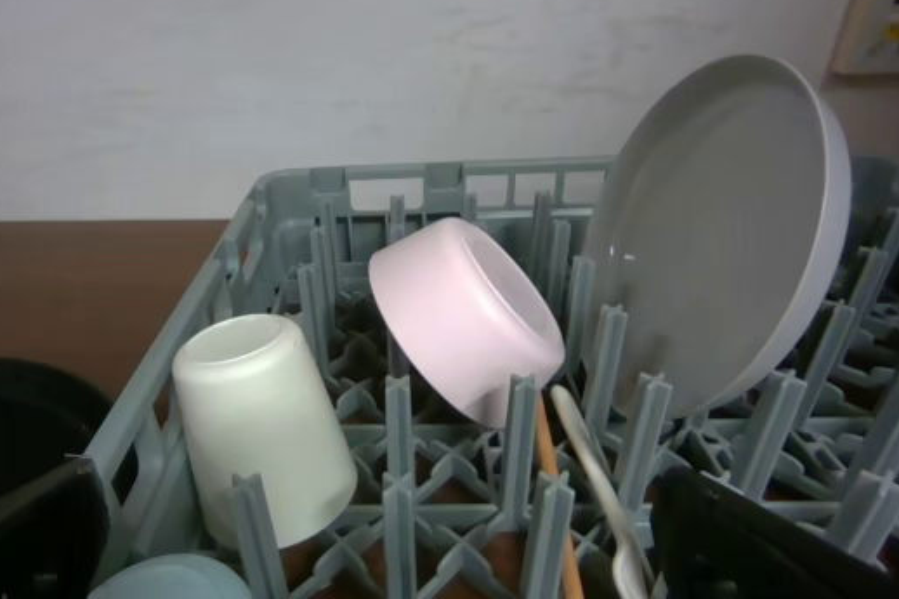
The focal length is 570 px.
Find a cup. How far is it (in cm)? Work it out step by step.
Position in the image: (262, 427)
Edges: (231, 318), (293, 542)
Apparent size = √((293 − 231)² + (542 − 318)²) = 232 px
Physical size ≈ 10.0 cm
Distance = focal length × physical size ÷ apparent size = 570 × 10.0 ÷ 232 = 24.6 cm
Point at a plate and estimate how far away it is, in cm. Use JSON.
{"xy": [717, 226], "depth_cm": 28.4}
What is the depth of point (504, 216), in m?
0.463
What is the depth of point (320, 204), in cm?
47.1
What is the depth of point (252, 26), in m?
0.543
